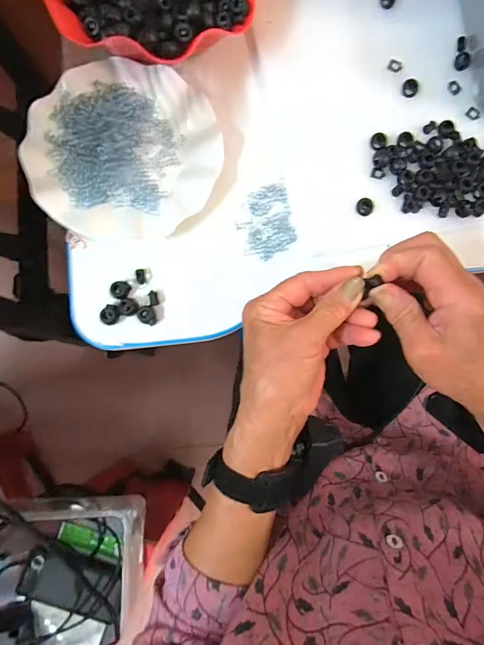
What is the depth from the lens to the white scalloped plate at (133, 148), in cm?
38.1
